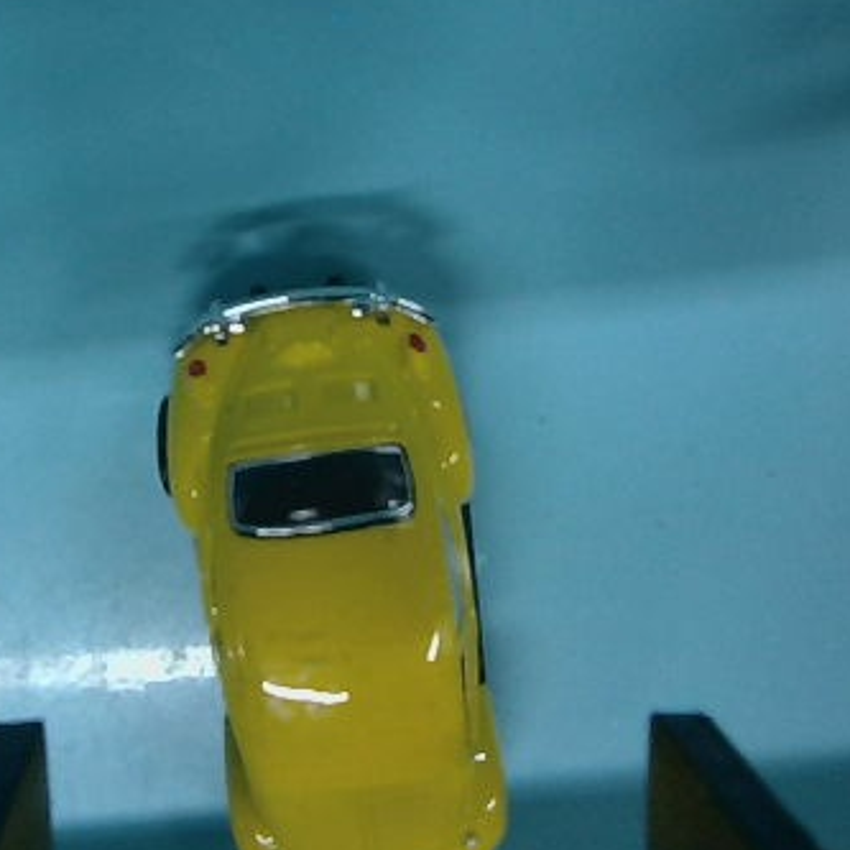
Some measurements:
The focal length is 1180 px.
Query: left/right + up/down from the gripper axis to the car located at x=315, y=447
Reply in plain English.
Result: Aligning the claw with the car located at x=315, y=447 in the gripper's own frame takes 4 mm left and 43 mm up.
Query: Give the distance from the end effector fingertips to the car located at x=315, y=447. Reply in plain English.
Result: The car is located 44 mm from the end effector's fingertips.
